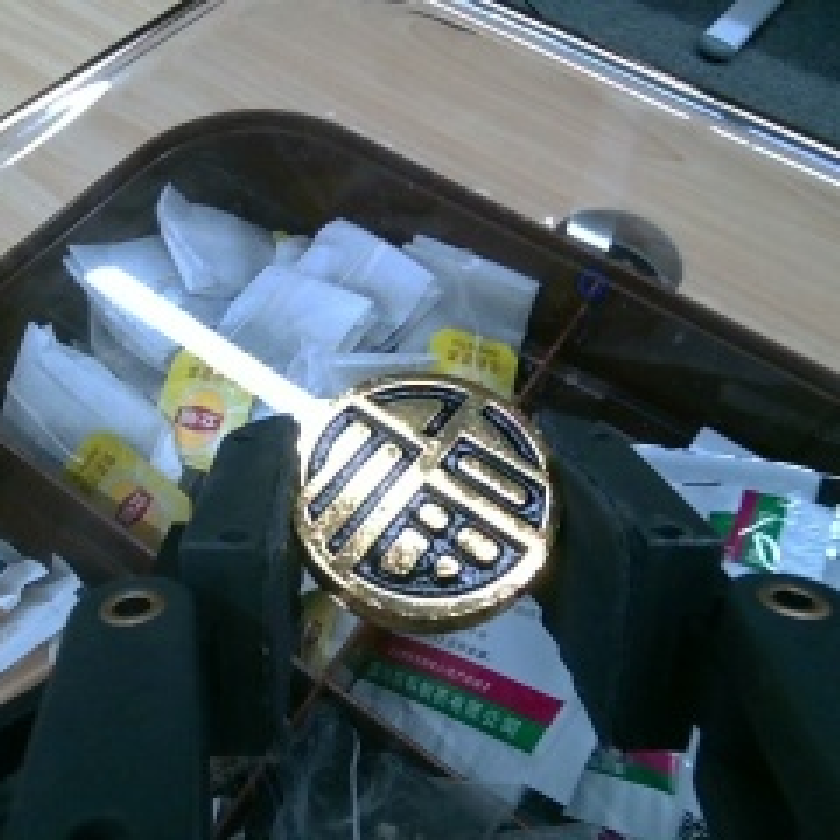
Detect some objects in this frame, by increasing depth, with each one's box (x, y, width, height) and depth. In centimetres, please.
1. white tea bag: [287, 350, 147, 49]; 18.6 cm
2. white tea bag: [220, 266, 154, 108]; 20.3 cm
3. white tea bag: [399, 234, 140, 120]; 21.6 cm
4. white tea bag: [66, 234, 165, 137]; 21.6 cm
5. white tea bag: [294, 220, 147, 130]; 21.9 cm
6. white tea bag: [158, 186, 118, 112]; 22.3 cm
7. white tea bag: [273, 234, 39, 32]; 23.5 cm

